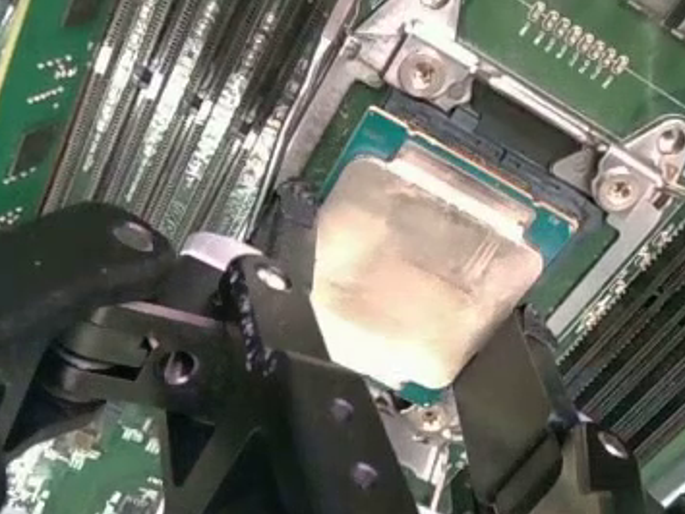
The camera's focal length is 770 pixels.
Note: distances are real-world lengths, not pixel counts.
point-to-point distance pixel <204, 437>–pixel <355, 350>:
2.1 in
pixel <178, 159> camera distance:
6.3 in
depth reading for pixel <643, 286>:
6.7 in
pixel <316, 254> depth value:
5.2 in
